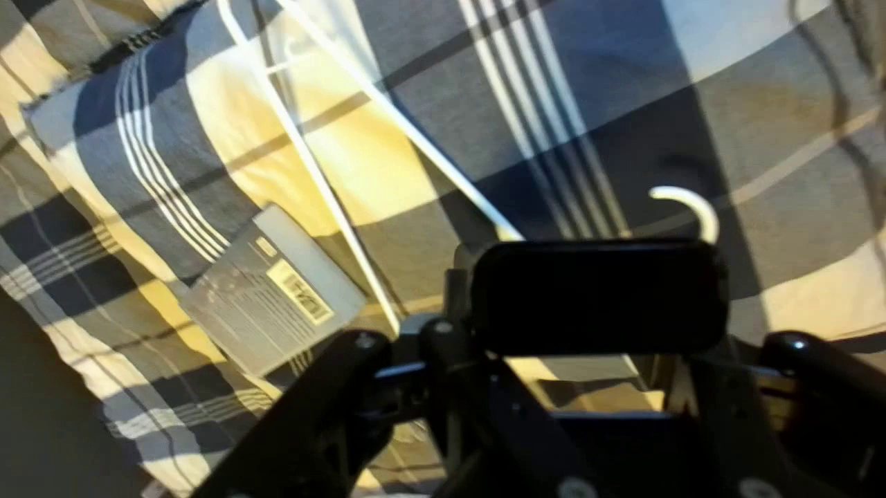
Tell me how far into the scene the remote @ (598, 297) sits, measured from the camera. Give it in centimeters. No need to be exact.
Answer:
I'd say 10 cm.
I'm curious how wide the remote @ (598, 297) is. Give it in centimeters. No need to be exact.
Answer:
Best guess: 2 cm.
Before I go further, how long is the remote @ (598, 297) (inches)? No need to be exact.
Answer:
Roughly 2 in.
